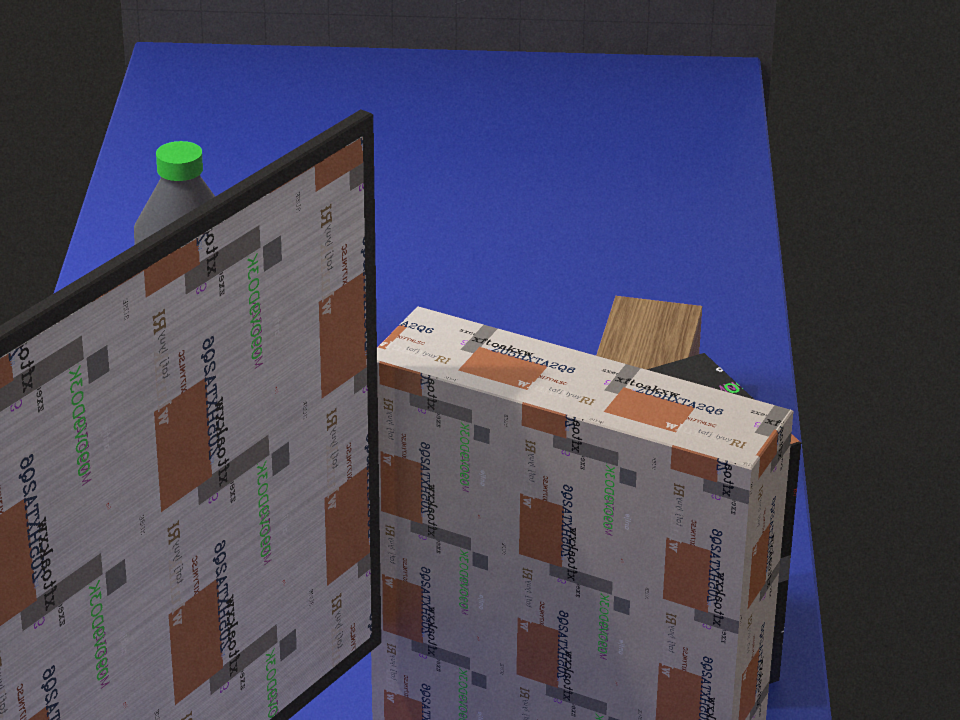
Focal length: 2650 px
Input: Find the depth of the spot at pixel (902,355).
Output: 3.56 metres.
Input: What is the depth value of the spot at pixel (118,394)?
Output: 1.18 metres.
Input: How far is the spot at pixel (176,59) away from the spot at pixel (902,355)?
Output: 1.56 metres.
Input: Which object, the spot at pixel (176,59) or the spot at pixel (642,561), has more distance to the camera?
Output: The spot at pixel (176,59).
